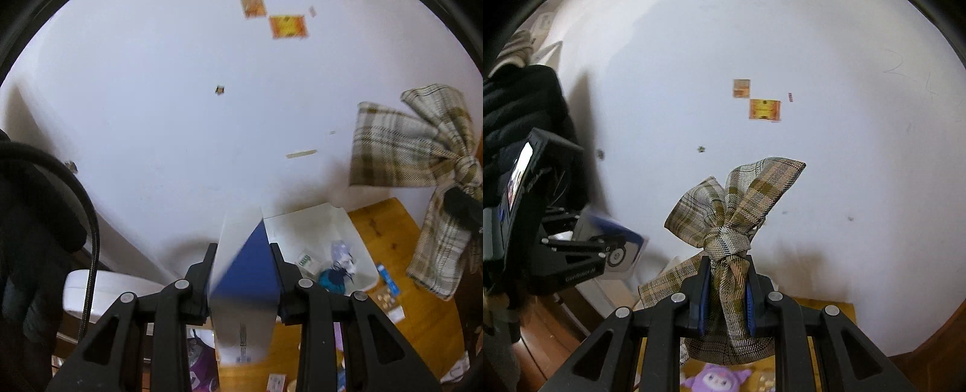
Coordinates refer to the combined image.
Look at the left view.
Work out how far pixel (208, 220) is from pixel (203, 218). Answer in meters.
0.015
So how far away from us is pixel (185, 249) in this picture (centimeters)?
48.9
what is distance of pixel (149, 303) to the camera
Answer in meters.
0.069
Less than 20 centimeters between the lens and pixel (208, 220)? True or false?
False
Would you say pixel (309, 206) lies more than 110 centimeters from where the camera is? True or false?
False
